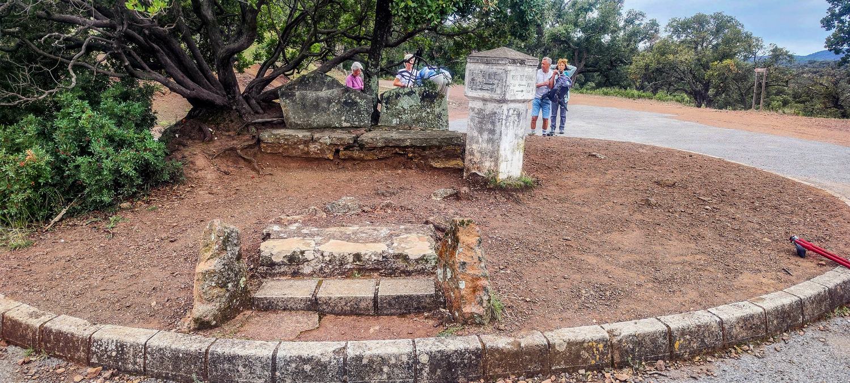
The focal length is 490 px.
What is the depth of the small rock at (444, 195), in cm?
535.9
